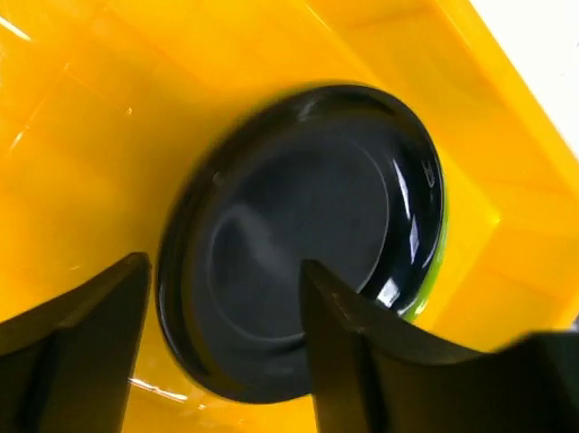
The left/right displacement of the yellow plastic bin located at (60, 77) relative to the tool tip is 60mm to the left.
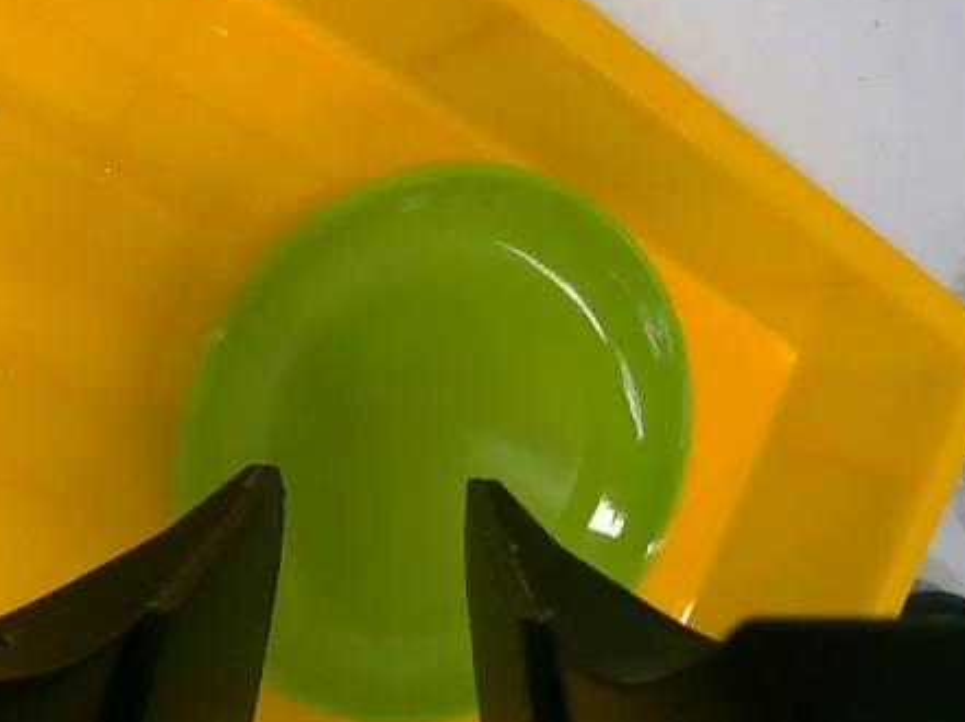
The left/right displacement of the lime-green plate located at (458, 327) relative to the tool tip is 21mm to the right.
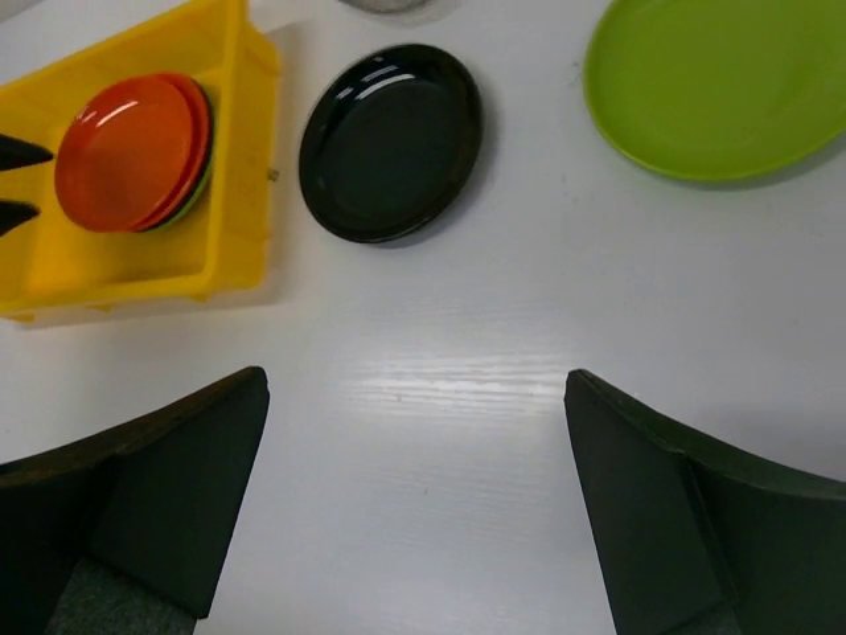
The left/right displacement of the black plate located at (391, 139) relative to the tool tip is 27mm to the left.
